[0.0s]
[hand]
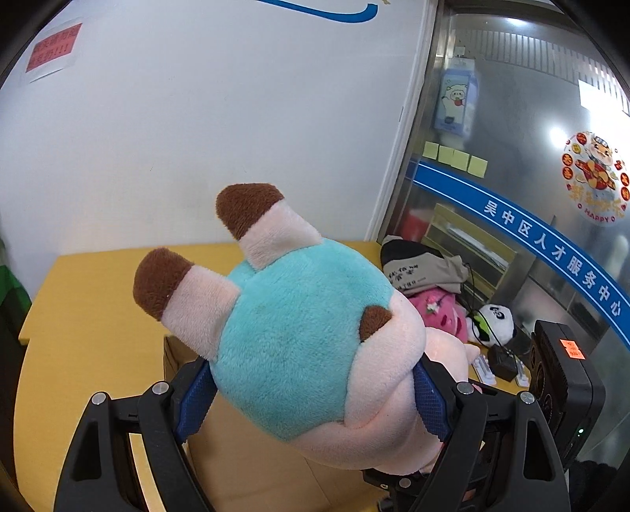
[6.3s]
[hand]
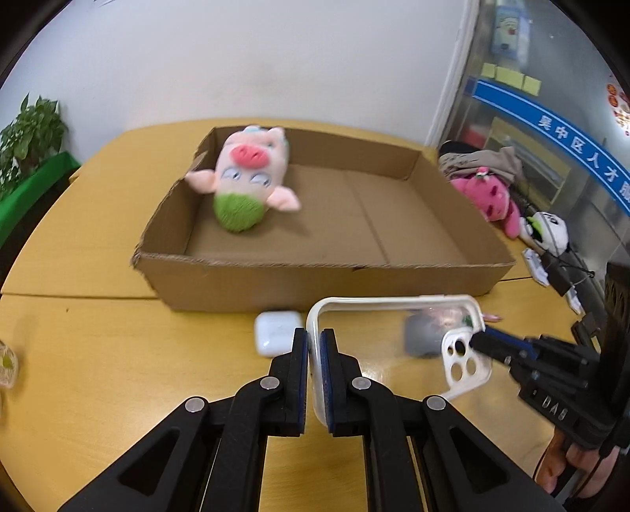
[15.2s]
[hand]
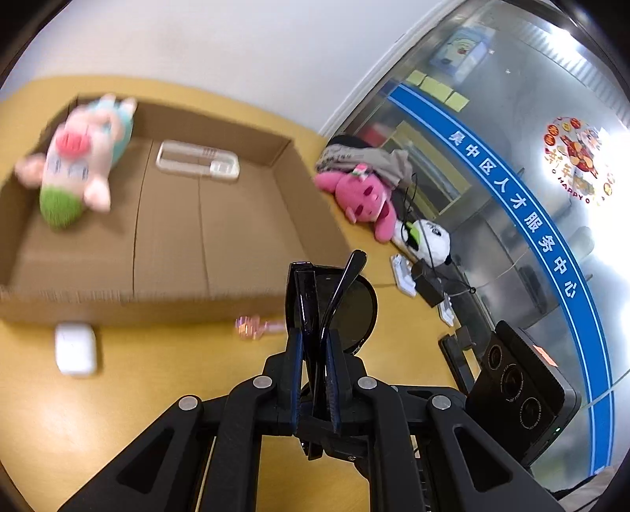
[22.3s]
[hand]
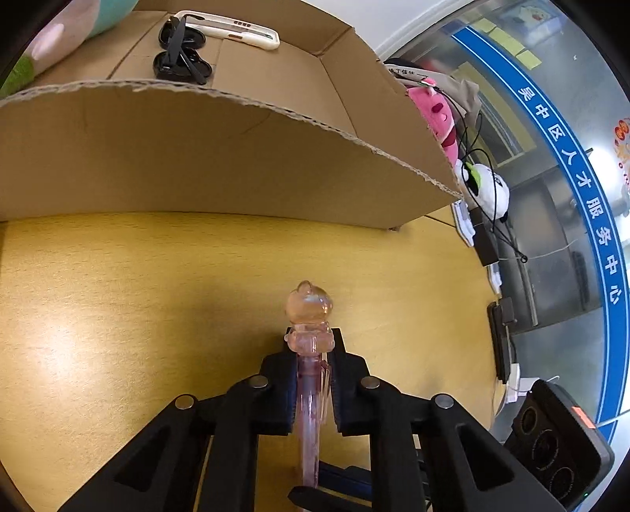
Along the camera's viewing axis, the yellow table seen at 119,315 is 8 centimeters out.
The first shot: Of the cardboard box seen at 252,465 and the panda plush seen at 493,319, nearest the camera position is the cardboard box.
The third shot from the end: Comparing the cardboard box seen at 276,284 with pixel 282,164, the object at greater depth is pixel 282,164.
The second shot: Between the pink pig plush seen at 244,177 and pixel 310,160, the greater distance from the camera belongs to pixel 310,160.
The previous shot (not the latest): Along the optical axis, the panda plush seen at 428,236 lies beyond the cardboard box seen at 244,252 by 30 centimeters.
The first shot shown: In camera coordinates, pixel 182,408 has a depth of 6 centimeters.
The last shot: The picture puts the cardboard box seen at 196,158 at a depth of 7 centimeters.
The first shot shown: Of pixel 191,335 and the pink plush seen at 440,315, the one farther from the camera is the pink plush seen at 440,315.
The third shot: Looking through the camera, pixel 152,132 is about 30 centimeters away.
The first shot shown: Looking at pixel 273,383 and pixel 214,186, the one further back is pixel 214,186.
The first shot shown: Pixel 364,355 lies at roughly 8 centimeters from the camera.
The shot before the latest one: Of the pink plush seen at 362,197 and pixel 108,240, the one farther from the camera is the pink plush seen at 362,197.
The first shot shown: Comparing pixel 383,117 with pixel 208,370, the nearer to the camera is pixel 208,370.
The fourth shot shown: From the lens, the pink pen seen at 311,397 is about 9 centimeters away.
